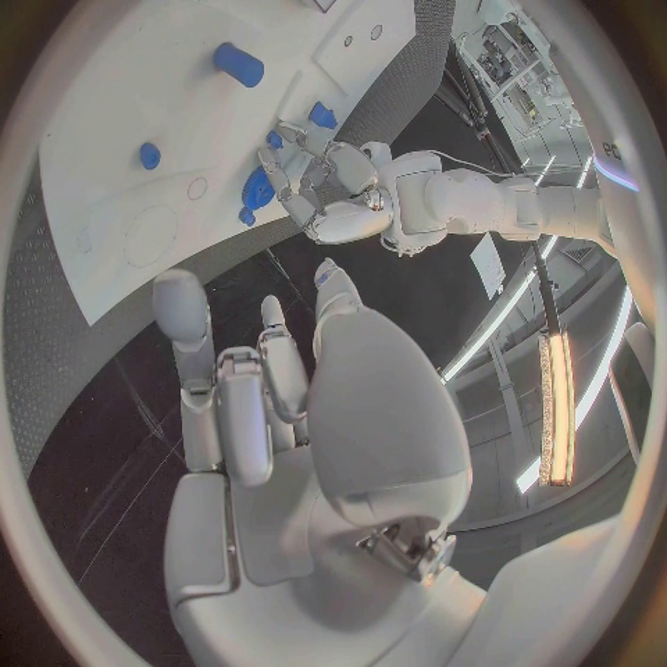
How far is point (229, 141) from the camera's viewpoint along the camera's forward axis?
0.449 ft

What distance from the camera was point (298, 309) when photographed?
964mm

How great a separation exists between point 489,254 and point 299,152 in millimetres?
1246

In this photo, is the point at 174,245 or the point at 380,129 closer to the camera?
the point at 174,245

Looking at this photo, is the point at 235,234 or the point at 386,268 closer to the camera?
the point at 235,234

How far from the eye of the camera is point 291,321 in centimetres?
91.5

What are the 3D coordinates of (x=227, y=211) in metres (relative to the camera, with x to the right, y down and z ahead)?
(-0.137, -0.134, 0.218)

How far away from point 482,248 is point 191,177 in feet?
4.42

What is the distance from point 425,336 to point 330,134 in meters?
0.96

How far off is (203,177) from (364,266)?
84.4cm

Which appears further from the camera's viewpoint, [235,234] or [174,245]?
[235,234]

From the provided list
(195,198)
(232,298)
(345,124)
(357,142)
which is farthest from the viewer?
(232,298)

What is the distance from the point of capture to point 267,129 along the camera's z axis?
0.16 m

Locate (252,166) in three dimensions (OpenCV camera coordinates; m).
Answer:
(-0.094, -0.169, 0.191)

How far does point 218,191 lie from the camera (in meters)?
0.18

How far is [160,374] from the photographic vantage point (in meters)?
0.54

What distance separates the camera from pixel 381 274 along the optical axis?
915 millimetres

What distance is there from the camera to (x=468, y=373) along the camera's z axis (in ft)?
8.16

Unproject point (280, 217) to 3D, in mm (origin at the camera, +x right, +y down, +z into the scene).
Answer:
(-101, -199, 370)

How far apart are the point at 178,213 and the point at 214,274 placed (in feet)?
0.54

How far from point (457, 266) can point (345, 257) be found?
0.65 meters

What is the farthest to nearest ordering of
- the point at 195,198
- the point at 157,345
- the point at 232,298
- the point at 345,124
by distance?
1. the point at 232,298
2. the point at 157,345
3. the point at 345,124
4. the point at 195,198

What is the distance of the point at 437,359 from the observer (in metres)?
1.02
